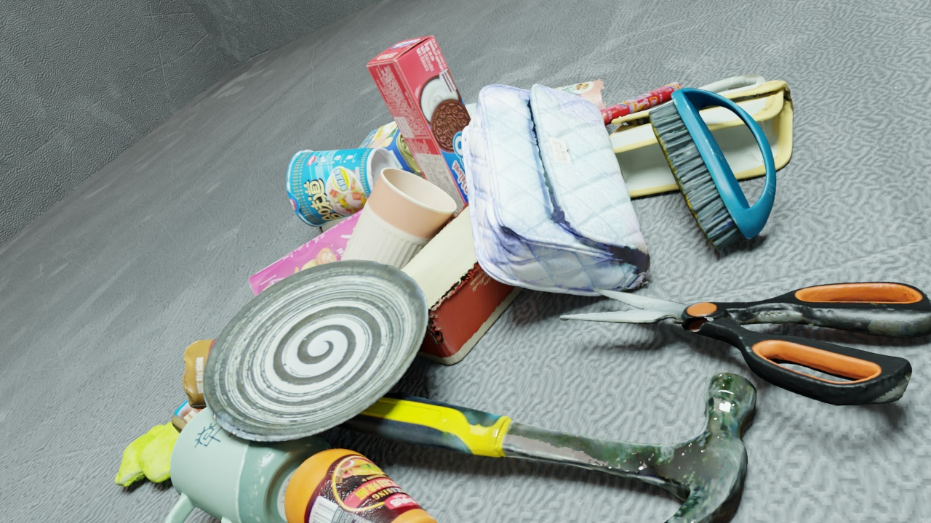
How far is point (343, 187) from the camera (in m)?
0.76
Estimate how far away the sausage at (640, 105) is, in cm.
72.9
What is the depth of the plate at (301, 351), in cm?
51.1
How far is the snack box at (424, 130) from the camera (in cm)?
70.1
